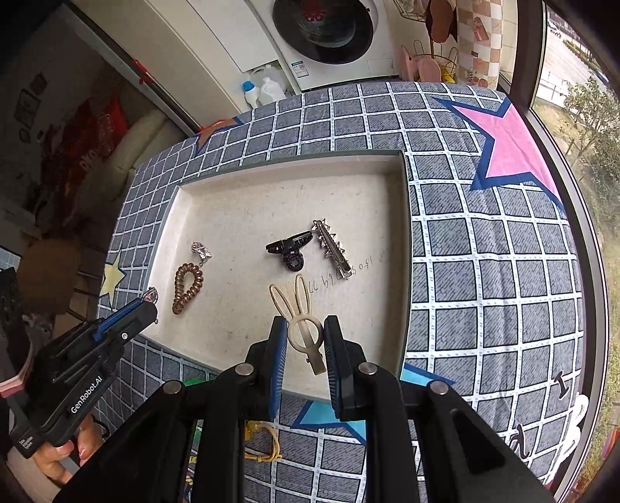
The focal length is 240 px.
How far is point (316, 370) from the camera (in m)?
0.124
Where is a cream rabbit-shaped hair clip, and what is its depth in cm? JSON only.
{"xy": [298, 315], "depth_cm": 13.1}
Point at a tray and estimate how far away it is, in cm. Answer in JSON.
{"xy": [235, 212], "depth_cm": 27.1}
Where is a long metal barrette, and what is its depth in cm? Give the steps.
Position in the image: (334, 252)
Edge pixels: (316, 219), (348, 278)
Span in the image = sqrt((348 - 316)^2 + (278 - 219)^2) = 67 px
True span: about 6.2 cm
Depth = focal length * true span / span in the image = 240 * 6.2 / 67 = 22.2 cm
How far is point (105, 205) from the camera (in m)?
1.050
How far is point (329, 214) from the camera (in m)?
0.225
